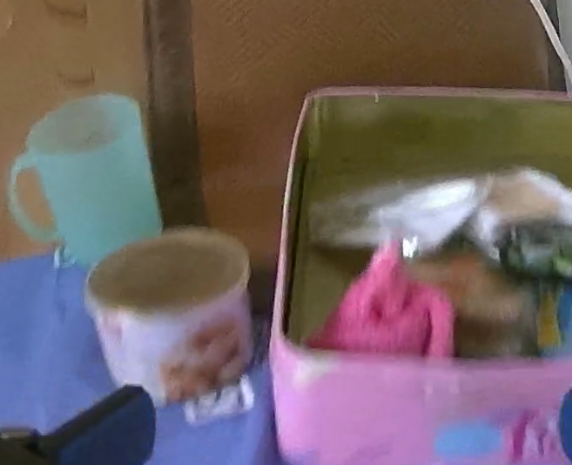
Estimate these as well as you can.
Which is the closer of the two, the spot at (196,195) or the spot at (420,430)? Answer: spot at (420,430)
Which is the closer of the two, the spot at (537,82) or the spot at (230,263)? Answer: spot at (230,263)
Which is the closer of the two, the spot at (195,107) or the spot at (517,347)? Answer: spot at (517,347)
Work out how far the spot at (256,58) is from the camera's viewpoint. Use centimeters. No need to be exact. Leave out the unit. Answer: 46
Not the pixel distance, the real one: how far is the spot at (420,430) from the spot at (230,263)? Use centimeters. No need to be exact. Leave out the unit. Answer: 13
